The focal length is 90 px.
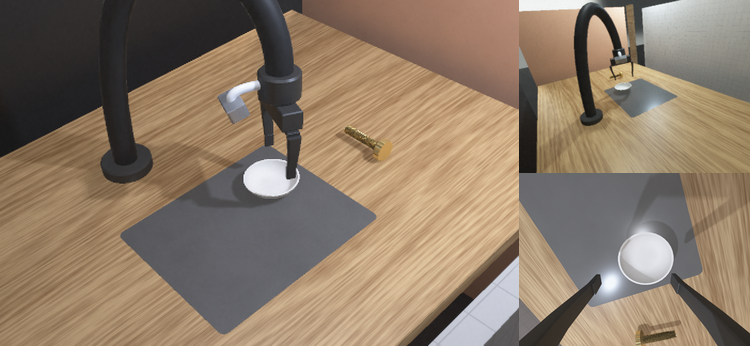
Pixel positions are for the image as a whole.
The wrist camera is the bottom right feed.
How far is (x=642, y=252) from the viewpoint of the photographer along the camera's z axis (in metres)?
0.172

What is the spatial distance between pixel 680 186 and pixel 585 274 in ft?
0.781

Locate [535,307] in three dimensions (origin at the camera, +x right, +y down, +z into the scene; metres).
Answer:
(-0.260, 0.125, 0.241)

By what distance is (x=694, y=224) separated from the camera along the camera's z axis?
0.508ft

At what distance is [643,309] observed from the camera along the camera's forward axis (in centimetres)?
21.6

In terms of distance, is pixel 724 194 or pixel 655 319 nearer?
pixel 724 194

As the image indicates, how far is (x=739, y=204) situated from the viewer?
14.2cm

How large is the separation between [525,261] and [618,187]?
0.250m

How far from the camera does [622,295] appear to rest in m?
0.209

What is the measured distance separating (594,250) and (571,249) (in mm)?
50

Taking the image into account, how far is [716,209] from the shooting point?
0.480 ft

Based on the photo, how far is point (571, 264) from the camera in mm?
196

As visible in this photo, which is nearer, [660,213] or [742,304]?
[660,213]

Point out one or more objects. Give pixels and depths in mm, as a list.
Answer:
- bowl (646, 258): 174 mm
- bolt (653, 337): 209 mm

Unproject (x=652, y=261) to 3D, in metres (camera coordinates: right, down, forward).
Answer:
(0.035, 0.003, 0.175)

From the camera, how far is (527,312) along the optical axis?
0.357m

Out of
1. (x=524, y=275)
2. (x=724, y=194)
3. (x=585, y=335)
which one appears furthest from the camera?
(x=585, y=335)

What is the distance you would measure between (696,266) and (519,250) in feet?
1.196
